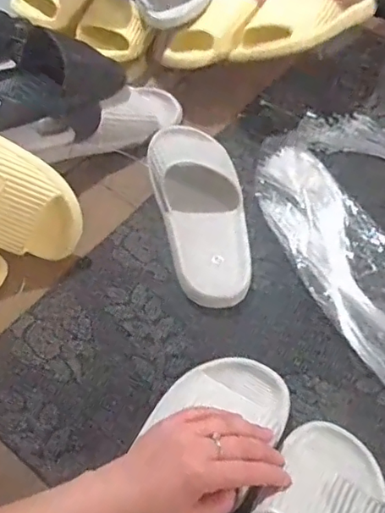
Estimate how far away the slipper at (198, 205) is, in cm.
66.2
